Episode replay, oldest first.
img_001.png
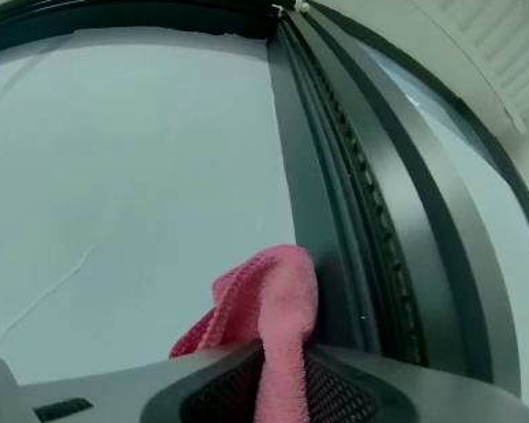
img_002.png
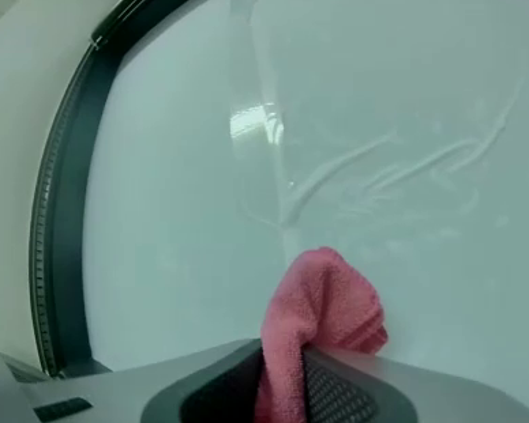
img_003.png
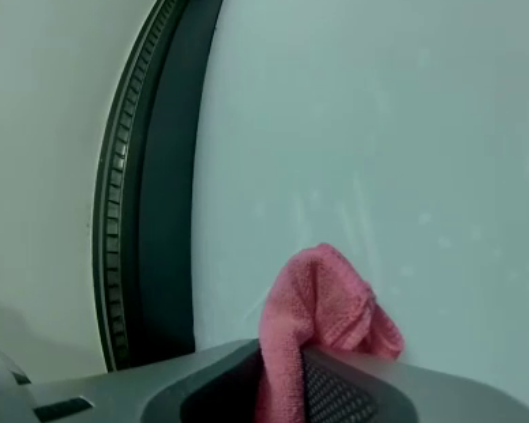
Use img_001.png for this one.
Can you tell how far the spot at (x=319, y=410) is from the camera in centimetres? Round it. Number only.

7

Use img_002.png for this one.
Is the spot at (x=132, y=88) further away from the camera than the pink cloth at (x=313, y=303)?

yes

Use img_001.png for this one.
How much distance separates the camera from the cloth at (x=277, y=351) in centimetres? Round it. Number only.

9

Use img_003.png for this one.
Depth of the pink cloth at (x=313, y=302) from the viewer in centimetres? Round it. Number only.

10

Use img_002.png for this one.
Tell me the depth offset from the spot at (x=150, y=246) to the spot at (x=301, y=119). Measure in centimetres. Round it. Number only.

-5

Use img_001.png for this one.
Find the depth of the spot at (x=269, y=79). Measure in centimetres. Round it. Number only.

30

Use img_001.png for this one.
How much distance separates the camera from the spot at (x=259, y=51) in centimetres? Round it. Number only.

36

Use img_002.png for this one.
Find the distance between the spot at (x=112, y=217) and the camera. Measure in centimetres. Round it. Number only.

27

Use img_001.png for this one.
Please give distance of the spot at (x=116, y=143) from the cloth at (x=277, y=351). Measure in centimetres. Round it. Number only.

21

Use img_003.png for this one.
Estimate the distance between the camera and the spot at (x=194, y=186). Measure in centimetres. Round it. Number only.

22

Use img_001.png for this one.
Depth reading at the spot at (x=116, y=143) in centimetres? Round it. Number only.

17

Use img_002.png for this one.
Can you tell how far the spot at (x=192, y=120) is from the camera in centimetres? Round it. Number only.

22

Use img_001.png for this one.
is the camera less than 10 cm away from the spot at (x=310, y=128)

no

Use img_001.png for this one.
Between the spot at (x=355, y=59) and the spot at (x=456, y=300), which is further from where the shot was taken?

spot at (x=355, y=59)

